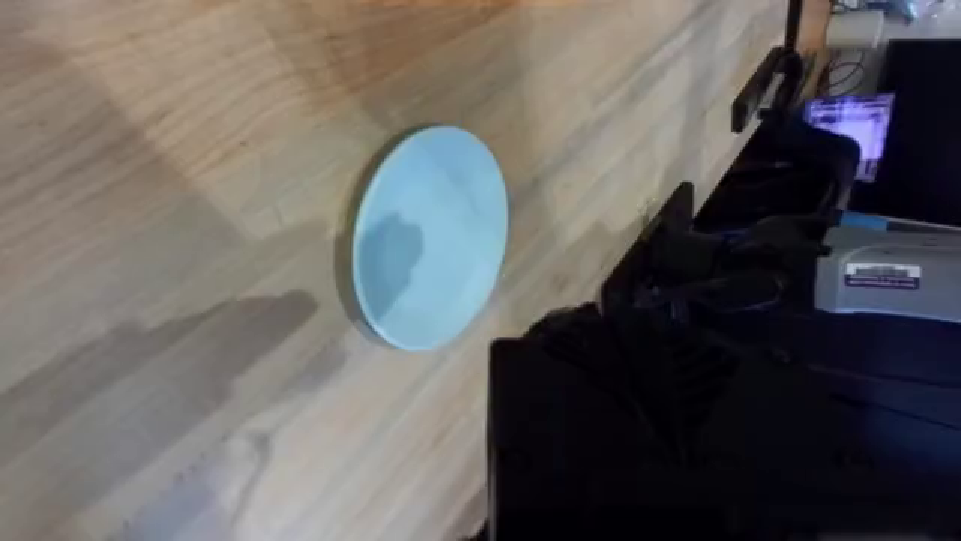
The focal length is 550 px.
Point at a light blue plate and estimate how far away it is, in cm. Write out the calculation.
Pixel: (431, 217)
Endpoints: (405, 349), (454, 127)
Span in pixels = sqrt((454 - 405)**2 + (349 - 127)**2) = 227 px
True span ~ 11.5 cm
Depth = focal length * true span / span in pixels = 550 * 11.5 / 227 = 27.9 cm
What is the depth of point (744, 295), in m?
0.462
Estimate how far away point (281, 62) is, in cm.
20.3
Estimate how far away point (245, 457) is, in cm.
22.7
